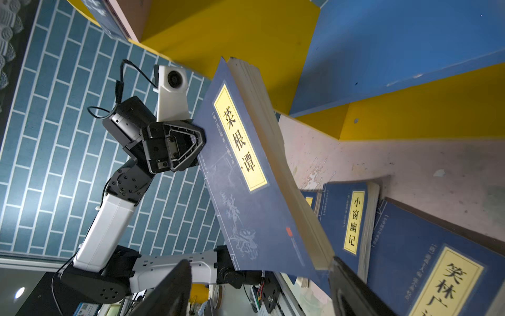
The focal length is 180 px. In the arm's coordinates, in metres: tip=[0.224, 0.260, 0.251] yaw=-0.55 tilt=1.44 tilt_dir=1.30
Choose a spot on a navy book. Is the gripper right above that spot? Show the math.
Navy book: at (246, 178)
Where the gripper would land: (469, 304)
Error right in the image ≈ -0.023 m
Error up in the image ≈ 0.079 m
Image right, in the arm's axes = (cos(yaw), sin(yaw)) = (cos(-0.55), sin(-0.55)) = (0.853, -0.523)
Image up, in the arm's axes = (-sin(yaw), cos(yaw)) = (0.523, 0.853)
Move = error right × image right + error up × image up = -0.023 × (0.853, -0.523) + 0.079 × (0.523, 0.853) = (0.022, 0.079) m
Goal = tip + move = (0.224, 0.260) + (0.022, 0.079) = (0.246, 0.339) m
Distance to move = √(0.022² + 0.079²) = 0.082 m
Lined up (within 0.02 m)? 0.082 ≥ 0.02, so no
